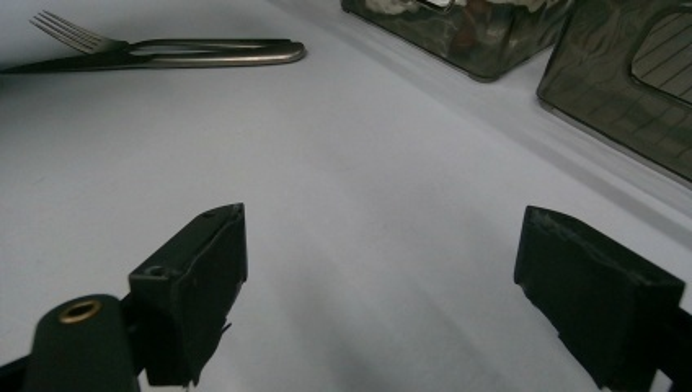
Q: How far into the scene is the point at (x=671, y=138), counting from the camera?
Options: 31.5 cm | 67.3 cm | 14.7 cm
A: 14.7 cm
Q: Please tell me the depth of the point at (x=306, y=249) as seen from the camera.
Options: 15.0 cm | 9.7 cm
A: 15.0 cm
Q: Tell me: the point at (x=92, y=51) or the point at (x=407, y=147), which is nearer the camera?
Options: the point at (x=407, y=147) | the point at (x=92, y=51)
A: the point at (x=407, y=147)
Q: How far apart are the point at (x=671, y=138) and the point at (x=320, y=278) in real space, point to point?
Options: 10.4 cm | 15.7 cm
A: 15.7 cm
Q: Now find how far the point at (x=92, y=51) is from the point at (x=214, y=191).
Options: 92.2 cm | 19.3 cm | 32.5 cm | 54.7 cm
A: 19.3 cm
